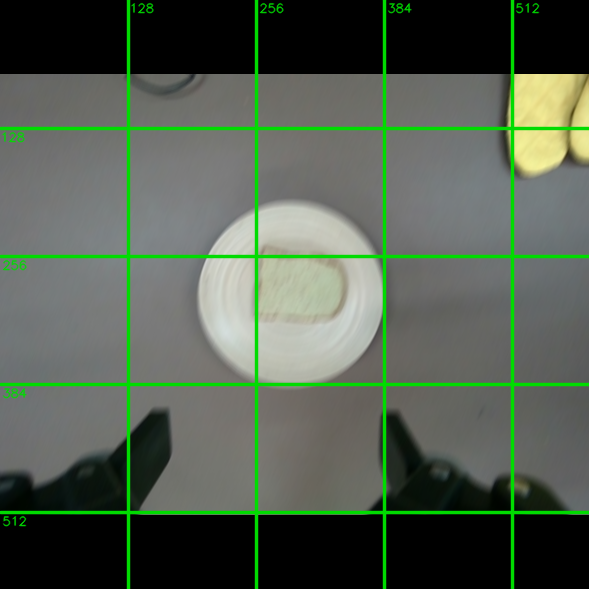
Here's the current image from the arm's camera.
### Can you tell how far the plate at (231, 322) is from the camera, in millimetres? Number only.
608

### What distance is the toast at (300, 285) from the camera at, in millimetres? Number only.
591

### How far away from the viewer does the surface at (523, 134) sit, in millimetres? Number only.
567

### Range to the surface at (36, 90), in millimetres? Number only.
571

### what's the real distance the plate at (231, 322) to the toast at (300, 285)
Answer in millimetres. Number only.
134

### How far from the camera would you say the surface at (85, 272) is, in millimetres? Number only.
614

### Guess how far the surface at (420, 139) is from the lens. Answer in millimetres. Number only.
584

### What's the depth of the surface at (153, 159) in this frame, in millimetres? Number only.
588

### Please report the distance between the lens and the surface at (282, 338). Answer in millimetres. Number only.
619

